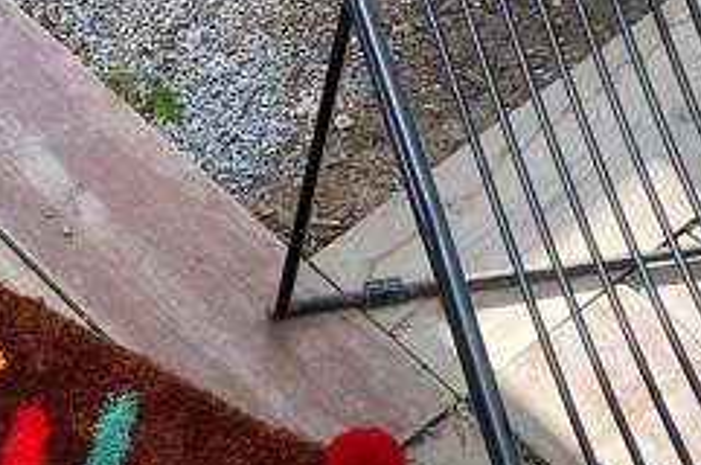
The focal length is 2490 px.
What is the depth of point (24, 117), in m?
1.978
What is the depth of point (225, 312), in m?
1.888
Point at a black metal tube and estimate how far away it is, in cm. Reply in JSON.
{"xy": [533, 216], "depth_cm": 166.9}
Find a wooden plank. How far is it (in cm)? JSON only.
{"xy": [88, 181], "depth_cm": 194.9}
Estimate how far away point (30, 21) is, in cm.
202.5
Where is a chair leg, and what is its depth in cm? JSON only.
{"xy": [315, 161], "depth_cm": 174.0}
